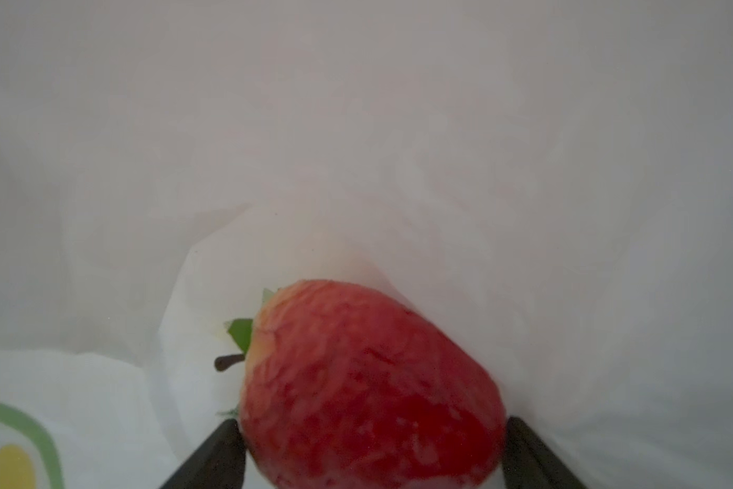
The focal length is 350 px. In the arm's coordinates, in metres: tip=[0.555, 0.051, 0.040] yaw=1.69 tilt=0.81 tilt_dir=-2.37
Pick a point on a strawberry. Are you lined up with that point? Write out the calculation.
Strawberry: pixel (365, 393)
Where the gripper would land if it went straight down: (368, 437)
Error right in the picture ≈ 0.011 m
Error up in the picture ≈ 0.015 m
Picture right, in the arm's axes = (cos(yaw), sin(yaw)) = (cos(1.69), sin(1.69)) = (-0.119, 0.993)
Picture up, in the arm's axes = (-sin(yaw), cos(yaw)) = (-0.993, -0.119)
Move = error right × picture right + error up × picture up = 0.011 × (-0.119, 0.993) + 0.015 × (-0.993, -0.119) = (-0.016, 0.009) m
New position = tip + move = (0.555, 0.051) + (-0.016, 0.009) = (0.539, 0.060) m
Length of the move = √((-0.016)² + 0.009²) = 0.018 m
Lined up (within 0.02 m)? 0.018 < 0.02, so yes
